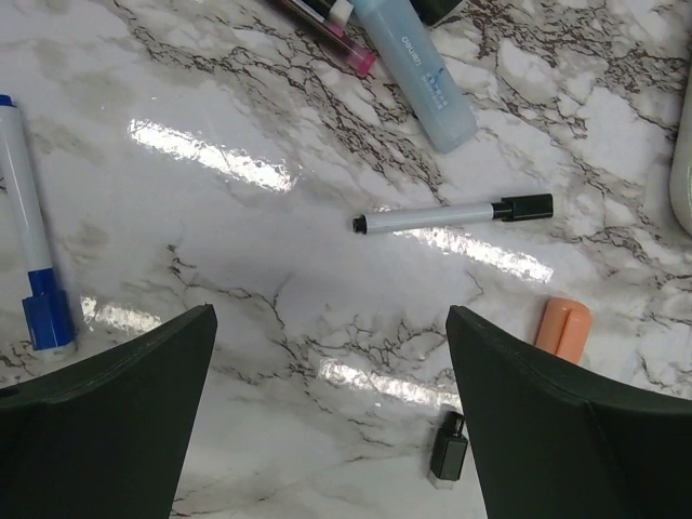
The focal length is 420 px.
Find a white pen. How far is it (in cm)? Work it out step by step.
Position in the image: (536, 205)
Opposite edges: (352, 224), (553, 205)
Span in pixels = sqrt((553 - 352)^2 + (224 - 205)^2) = 202 px
Actual span: about 10.5 cm
Depth = focal length * actual span / span in pixels = 420 * 10.5 / 202 = 21.8 cm
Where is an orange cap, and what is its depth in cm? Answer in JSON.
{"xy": [563, 334], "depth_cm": 22.2}
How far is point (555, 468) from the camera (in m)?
0.07
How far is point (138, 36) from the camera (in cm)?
18.1
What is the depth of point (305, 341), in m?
0.21
